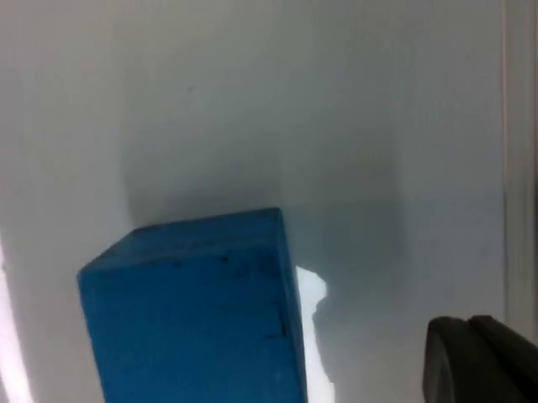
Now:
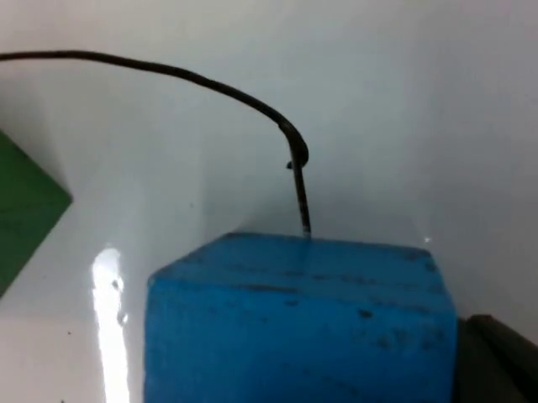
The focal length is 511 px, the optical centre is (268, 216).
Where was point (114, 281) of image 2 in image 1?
out of view
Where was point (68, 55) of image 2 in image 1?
out of view
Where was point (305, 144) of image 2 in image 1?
out of view
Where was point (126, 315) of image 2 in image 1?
out of view
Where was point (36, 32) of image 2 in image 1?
out of view
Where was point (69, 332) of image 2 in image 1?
out of view
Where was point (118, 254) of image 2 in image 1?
out of view
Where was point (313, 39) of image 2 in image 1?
out of view
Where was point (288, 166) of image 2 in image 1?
out of view
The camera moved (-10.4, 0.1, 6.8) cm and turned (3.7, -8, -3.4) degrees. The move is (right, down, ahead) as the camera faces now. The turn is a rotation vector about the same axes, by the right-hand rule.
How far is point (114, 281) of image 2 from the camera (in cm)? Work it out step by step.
Match in image 1: out of view, so can't triangulate
Depth by eye ≈ 14.2 cm
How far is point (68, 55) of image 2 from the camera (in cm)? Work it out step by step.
Match in image 1: out of view, so can't triangulate
Depth by eye ≈ 13.6 cm
